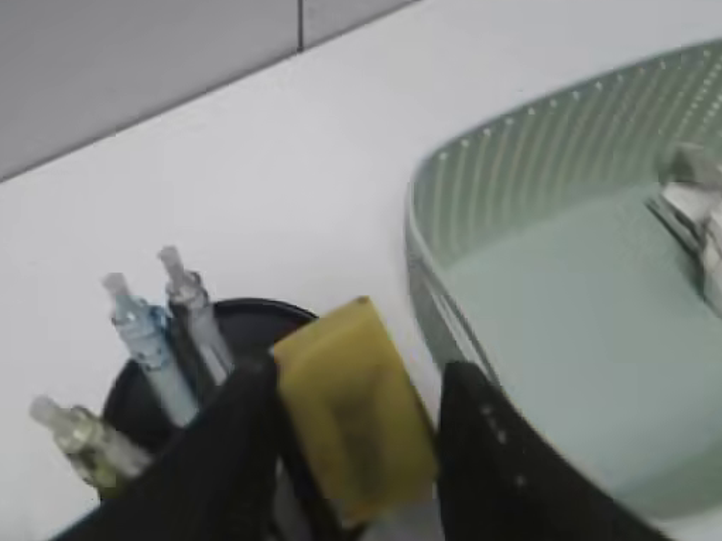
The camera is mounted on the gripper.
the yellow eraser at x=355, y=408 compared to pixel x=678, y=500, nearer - the yellow eraser at x=355, y=408
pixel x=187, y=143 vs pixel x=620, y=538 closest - pixel x=620, y=538
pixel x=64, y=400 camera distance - 30.1 centimeters
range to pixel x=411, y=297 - 30.0 centimeters
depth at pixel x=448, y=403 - 10.7 centimeters
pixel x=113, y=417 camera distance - 20.3 centimeters
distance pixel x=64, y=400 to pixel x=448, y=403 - 24.2 centimeters
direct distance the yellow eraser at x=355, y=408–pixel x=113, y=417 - 11.8 centimeters
